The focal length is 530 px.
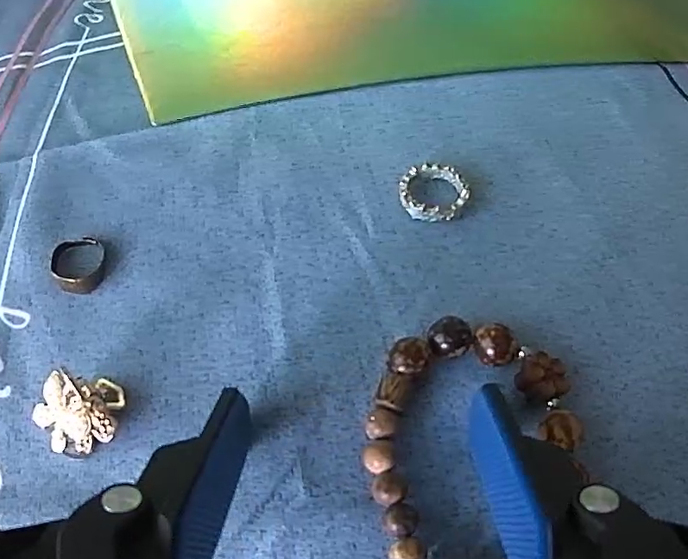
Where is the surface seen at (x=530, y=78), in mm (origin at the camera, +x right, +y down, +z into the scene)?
(78, -83, 201)

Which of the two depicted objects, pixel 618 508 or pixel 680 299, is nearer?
pixel 618 508

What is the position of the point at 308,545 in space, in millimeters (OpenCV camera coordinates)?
(-8, 61, 111)

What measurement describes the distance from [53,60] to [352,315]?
0.734ft

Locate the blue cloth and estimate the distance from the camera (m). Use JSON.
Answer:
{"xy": [269, 233], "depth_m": 0.162}

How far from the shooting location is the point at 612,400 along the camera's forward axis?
0.125 m

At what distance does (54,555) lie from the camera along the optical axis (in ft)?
0.221

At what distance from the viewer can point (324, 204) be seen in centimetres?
16.8

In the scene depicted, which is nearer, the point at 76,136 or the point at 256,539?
the point at 256,539

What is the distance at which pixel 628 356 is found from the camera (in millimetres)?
132

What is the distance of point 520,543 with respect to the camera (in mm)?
78

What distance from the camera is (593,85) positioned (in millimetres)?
199

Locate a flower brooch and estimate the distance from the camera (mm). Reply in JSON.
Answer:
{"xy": [78, 411], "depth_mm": 118}

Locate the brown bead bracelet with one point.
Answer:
(447,457)

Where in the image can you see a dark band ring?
(78, 264)

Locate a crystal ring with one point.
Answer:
(433, 191)

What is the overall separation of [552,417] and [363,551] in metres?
0.055

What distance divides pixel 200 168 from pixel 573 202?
0.129 meters

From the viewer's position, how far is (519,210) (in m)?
0.163

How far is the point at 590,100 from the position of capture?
19.4cm

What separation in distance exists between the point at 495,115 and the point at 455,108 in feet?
0.051

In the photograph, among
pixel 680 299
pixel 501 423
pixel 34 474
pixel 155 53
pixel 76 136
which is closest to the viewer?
pixel 501 423
